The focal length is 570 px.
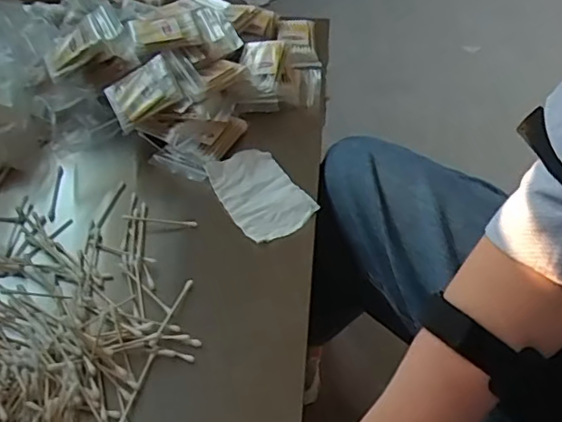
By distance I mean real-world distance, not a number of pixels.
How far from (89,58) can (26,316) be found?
27.7 cm

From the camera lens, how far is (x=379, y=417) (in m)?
0.36

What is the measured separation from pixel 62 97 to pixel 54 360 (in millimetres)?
301

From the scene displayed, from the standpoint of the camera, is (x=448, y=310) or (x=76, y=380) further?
(x=76, y=380)

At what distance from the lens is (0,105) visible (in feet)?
1.84

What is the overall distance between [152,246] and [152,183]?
0.09m

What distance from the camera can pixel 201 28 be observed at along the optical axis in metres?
0.62

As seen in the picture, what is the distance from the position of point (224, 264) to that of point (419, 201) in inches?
7.35

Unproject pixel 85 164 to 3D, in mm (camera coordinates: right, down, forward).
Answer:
(-206, -49, 597)

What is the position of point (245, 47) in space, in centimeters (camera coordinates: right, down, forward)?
(-4.0, -18.5, 64.3)

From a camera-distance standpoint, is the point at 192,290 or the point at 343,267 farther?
the point at 343,267

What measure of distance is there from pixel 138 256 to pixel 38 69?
0.26 meters

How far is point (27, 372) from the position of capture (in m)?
0.43

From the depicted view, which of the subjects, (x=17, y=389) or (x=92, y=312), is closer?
(x=17, y=389)

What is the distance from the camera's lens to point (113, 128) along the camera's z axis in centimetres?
59.6

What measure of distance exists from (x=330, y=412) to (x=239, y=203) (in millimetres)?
422

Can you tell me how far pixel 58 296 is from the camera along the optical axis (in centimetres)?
48.3

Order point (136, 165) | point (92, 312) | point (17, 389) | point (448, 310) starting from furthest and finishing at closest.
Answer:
1. point (136, 165)
2. point (92, 312)
3. point (17, 389)
4. point (448, 310)

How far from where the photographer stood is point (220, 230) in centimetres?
54.2

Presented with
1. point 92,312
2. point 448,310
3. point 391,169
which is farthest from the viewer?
point 391,169

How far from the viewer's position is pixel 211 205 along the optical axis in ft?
1.85

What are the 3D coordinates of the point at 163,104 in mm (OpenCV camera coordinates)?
(-120, -109, 580)

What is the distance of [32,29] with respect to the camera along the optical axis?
25.42 inches
